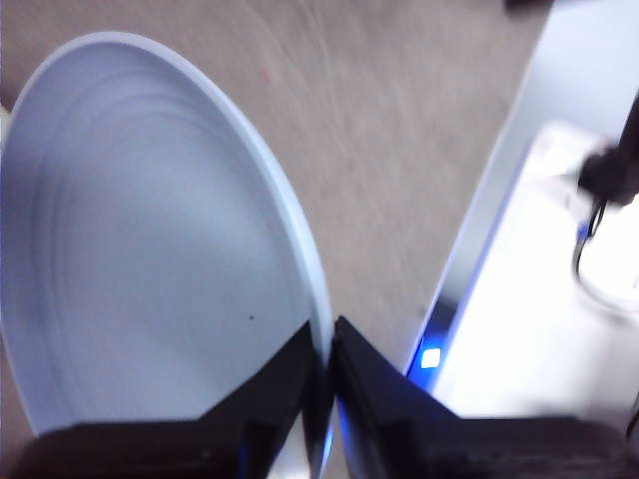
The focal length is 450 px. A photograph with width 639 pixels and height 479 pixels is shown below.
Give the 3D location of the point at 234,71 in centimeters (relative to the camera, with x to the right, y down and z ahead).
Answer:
(-9.5, -17.3, 46.5)

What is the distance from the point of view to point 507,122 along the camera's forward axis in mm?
483

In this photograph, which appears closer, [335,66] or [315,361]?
[315,361]

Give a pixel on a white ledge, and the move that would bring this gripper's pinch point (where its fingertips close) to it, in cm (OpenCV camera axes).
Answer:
(539, 330), offset (20.2, 5.7, 31.1)

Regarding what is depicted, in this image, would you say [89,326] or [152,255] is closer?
[152,255]

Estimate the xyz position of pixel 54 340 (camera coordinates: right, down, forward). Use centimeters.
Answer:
(-12.9, 4.8, 21.6)

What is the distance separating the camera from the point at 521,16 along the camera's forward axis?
518mm

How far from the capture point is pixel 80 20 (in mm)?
459

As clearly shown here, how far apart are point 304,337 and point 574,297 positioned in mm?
415

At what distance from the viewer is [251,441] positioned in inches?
2.34

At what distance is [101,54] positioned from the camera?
162 mm

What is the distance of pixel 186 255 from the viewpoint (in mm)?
174

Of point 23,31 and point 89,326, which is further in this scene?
point 23,31

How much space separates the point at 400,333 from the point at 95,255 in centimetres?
29.0

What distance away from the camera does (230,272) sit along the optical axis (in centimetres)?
16.3

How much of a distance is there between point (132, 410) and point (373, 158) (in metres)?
0.332

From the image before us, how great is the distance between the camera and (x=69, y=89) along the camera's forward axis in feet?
0.573

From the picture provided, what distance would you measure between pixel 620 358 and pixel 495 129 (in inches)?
10.12
